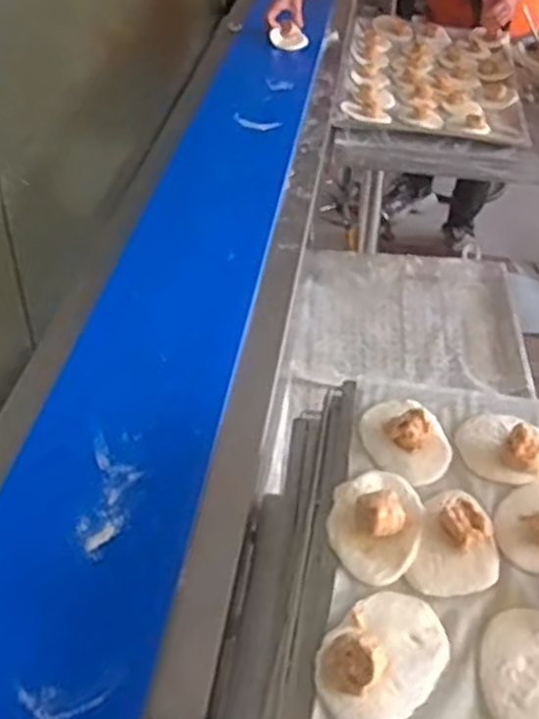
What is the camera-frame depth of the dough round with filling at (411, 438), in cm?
77.5
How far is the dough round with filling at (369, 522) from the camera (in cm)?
69.0
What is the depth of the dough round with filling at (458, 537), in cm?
68.1
